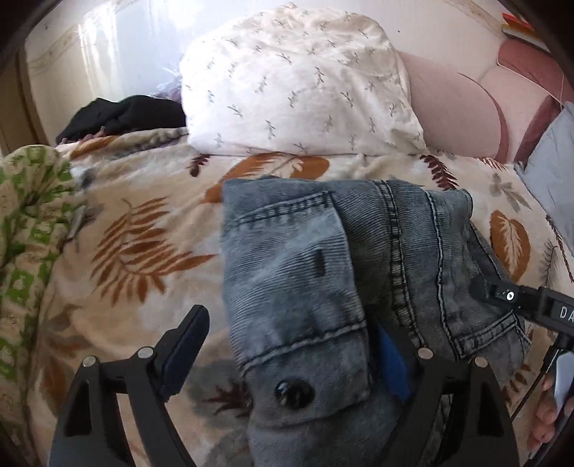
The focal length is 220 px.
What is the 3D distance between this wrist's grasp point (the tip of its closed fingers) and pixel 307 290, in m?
0.052

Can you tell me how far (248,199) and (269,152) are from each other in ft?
0.588

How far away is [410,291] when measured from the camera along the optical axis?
10.0 cm

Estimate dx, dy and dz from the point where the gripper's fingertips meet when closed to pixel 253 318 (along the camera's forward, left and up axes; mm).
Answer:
(-43, 12, 5)

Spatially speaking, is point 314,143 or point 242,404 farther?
point 314,143

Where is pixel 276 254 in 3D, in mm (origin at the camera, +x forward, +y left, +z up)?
(101, 3, -4)

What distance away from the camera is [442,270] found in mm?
106

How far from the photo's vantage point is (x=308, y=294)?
0.082 m

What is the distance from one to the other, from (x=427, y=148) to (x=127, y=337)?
0.535m

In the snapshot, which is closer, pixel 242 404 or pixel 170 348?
pixel 170 348

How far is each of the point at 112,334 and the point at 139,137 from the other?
0.328 meters

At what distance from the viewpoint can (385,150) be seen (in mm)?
288

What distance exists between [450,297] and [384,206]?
68 mm

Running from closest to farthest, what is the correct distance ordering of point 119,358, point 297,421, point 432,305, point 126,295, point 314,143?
point 297,421 → point 432,305 → point 119,358 → point 126,295 → point 314,143

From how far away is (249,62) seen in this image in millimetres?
224

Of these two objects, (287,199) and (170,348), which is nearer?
(170,348)

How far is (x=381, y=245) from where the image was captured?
106 mm

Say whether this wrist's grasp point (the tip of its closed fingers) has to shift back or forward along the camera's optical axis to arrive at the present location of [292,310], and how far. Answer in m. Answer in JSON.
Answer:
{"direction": "back", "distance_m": 0.050}

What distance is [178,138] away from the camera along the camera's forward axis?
31.5 cm

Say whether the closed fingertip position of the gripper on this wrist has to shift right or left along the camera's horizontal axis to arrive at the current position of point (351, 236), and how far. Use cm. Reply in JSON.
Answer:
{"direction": "right", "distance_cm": 3.3}

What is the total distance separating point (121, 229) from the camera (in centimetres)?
20.8

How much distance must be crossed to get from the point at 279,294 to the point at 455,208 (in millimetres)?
149

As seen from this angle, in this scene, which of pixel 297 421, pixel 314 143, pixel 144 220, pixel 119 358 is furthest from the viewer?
pixel 314 143

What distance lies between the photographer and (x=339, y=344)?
70 mm

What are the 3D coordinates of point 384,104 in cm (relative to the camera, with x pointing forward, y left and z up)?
(23.8, -14.1, 19.8)

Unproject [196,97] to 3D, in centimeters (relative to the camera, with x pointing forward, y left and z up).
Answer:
(25.3, 12.9, 22.0)

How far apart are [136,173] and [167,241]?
0.177 metres
